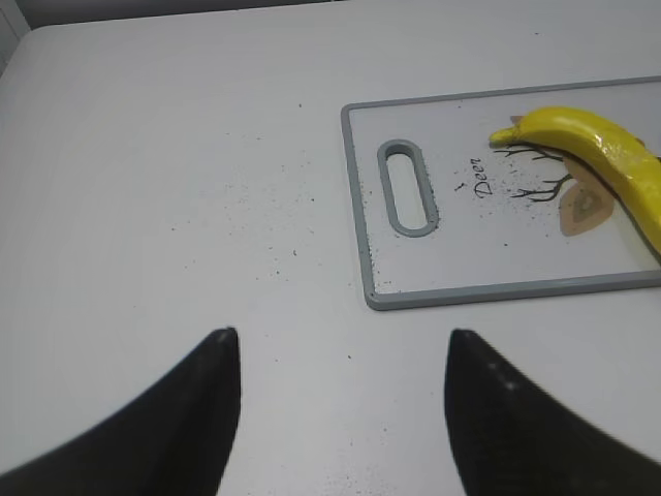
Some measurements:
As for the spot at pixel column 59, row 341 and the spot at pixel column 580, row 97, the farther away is the spot at pixel column 580, row 97.
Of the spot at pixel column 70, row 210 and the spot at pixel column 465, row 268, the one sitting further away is the spot at pixel column 70, row 210.
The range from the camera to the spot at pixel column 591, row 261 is 0.379 m.
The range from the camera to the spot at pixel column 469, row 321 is 0.360 m.
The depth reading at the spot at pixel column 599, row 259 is 0.380 m.
